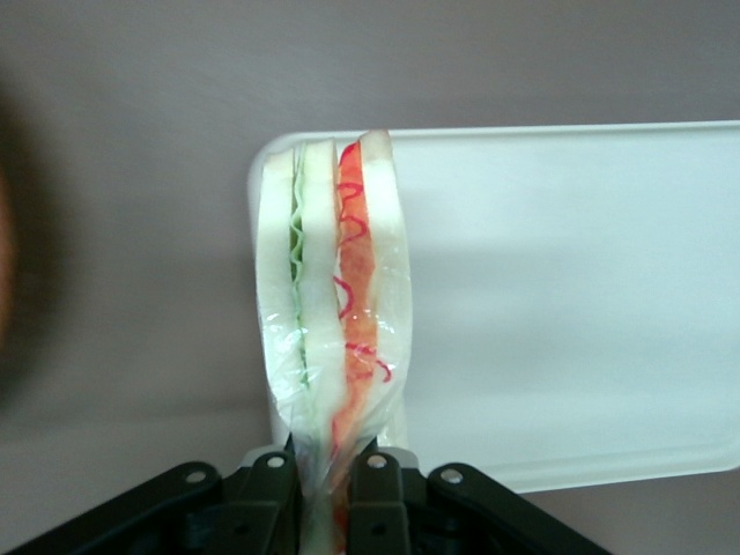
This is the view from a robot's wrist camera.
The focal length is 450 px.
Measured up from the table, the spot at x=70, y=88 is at 0 millimetres.
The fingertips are 147 millimetres off the table.
